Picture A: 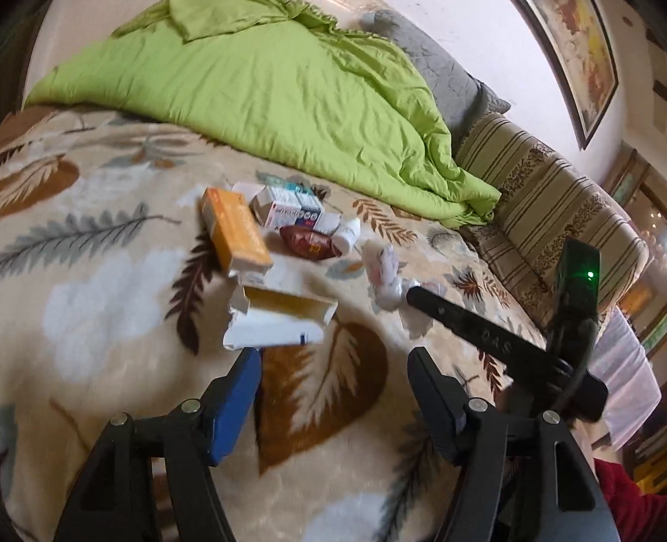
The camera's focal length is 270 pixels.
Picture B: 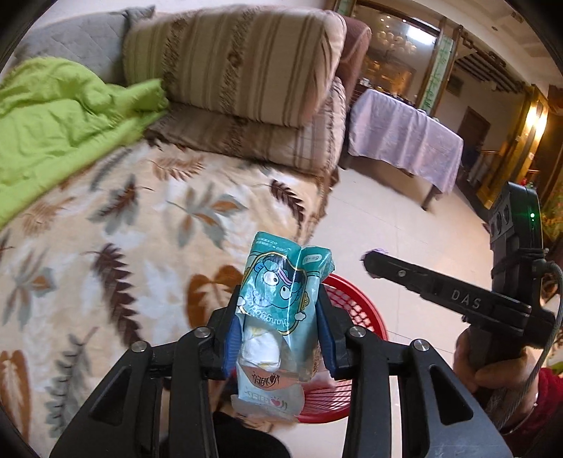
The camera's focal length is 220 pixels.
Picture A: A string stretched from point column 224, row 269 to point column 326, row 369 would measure 120 mm.
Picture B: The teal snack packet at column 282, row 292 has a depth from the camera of 105 mm.
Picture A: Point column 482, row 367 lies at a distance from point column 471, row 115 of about 1002 mm.
